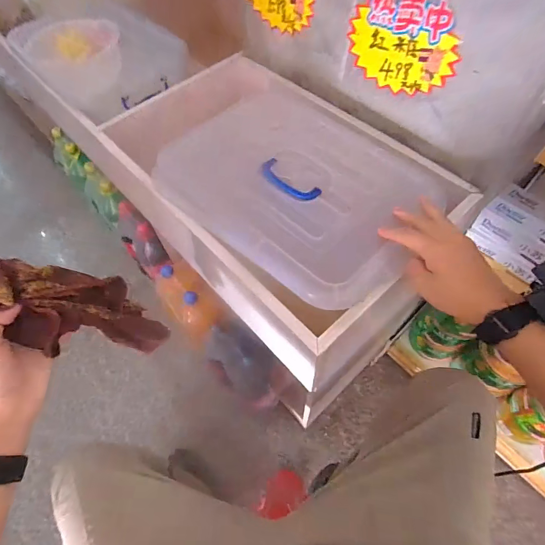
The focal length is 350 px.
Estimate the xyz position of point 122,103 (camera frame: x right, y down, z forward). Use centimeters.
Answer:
(-27.8, -31.3, 64.3)

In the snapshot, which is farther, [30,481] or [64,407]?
[64,407]

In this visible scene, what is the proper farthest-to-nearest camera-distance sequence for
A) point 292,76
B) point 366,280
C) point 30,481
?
point 30,481
point 292,76
point 366,280

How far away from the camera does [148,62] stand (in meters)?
0.67

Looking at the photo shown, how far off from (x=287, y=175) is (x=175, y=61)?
0.43 metres

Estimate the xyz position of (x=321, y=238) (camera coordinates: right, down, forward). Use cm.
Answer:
(5.9, -4.0, 41.8)

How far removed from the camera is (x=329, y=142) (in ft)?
1.69

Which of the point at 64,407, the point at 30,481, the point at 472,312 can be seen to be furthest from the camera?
the point at 64,407

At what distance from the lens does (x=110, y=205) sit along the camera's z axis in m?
1.04

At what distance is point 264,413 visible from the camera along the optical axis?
1.07 metres

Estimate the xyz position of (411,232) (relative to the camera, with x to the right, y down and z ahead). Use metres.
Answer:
(0.161, -0.046, 0.402)

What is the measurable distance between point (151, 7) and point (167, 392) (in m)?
1.18

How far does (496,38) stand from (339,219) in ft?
0.85

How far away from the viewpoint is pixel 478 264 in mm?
354

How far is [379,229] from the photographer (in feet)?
1.38

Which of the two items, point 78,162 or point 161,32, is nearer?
point 161,32

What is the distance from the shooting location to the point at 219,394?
110.6 centimetres

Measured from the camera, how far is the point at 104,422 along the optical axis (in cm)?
106.6

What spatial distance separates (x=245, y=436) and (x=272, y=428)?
0.283 feet

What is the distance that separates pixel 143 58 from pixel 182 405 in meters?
0.94

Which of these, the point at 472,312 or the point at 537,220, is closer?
the point at 472,312

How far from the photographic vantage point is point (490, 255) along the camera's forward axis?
634 millimetres

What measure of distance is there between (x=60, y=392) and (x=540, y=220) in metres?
1.29
